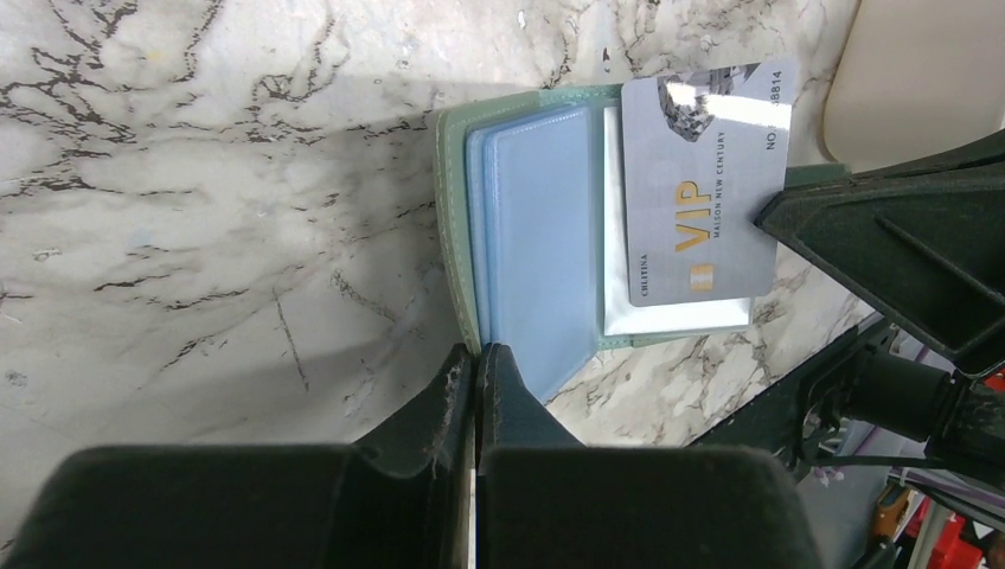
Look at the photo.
[request] Give me the depth of the silver VIP credit card at (706,119).
[reply] 16.6 centimeters
[request] How wide does the hand have to open to take the silver VIP credit card at (706,119)?
[reply] 5.6 centimeters
[request] Determine the length of the silver VIP credit card at (706,119).
[reply] 8.1 centimeters
